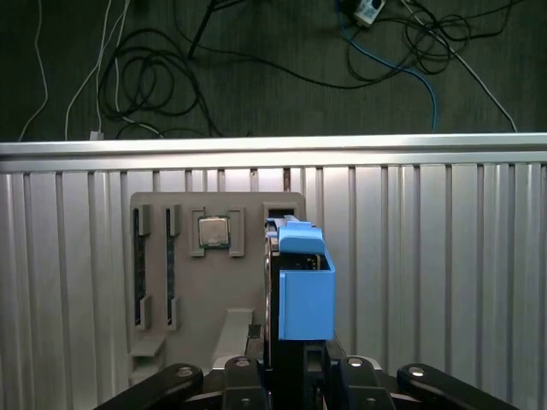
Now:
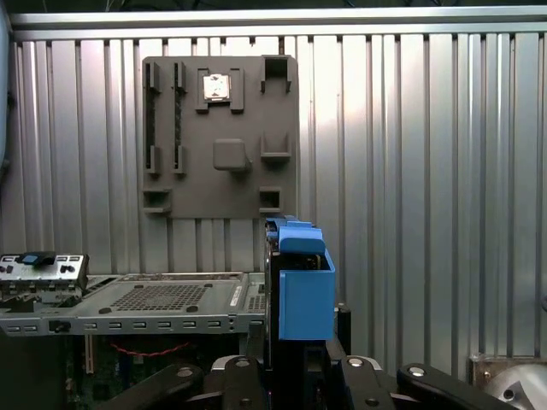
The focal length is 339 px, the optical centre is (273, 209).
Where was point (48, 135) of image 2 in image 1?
[26, 278]
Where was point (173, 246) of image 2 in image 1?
hidden
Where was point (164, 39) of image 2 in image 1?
[155, 171]
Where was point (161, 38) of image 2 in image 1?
[152, 169]
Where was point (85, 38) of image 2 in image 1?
[66, 169]
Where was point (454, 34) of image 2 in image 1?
[479, 164]
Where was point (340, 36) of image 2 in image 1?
[353, 166]
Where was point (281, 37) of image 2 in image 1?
[286, 168]
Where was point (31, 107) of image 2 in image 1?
[7, 247]
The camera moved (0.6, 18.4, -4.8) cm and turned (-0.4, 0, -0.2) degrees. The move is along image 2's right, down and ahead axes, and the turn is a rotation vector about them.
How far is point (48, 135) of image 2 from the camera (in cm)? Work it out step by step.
In image 1: (26, 278)
Lens distortion: small
With the camera's turn undone = (26, 278) rotated by (0.4, 0, 0.2) degrees = (26, 275)
Disparity in y = 275 − 135 = 140 px
Pixels from centre = 275 − 209 = 66 px
Depth = (focal length × move down − pixels from centre × move ahead) / disparity = (339 × 18.4 − 66 × (-4.8)) / 140 = (6237.6 − (-316.8)) / 140 = 6554.4 / 140 = 46.8 cm
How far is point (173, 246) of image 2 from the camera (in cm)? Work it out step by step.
In image 1: hidden, so can't triangulate
Estimated depth ≈ 47.1 cm
